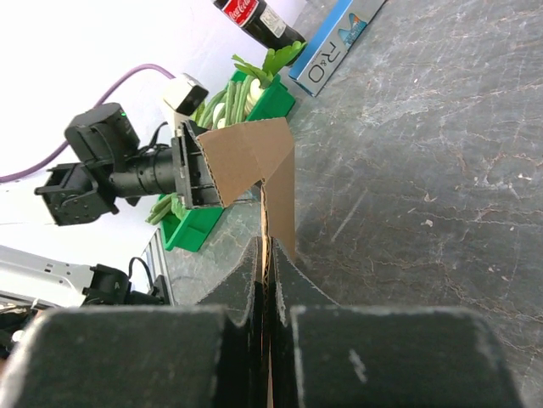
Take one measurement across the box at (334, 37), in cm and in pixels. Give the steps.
Physical size ~ 5.5 cm
Endpoints: (320, 27), (349, 48)
Size in pixels = sqrt((349 - 320)**2 + (48 - 27)**2) = 36 px
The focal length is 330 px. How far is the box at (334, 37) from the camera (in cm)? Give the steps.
Depth = focal length * physical size / size in pixels = 330 * 5.5 / 36 = 50.4 cm
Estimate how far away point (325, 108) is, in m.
0.50
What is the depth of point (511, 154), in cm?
25.9
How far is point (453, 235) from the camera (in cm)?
26.7
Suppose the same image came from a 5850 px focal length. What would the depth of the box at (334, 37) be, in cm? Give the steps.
Depth = focal length * physical size / size in pixels = 5850 * 5.5 / 36 = 893.8 cm
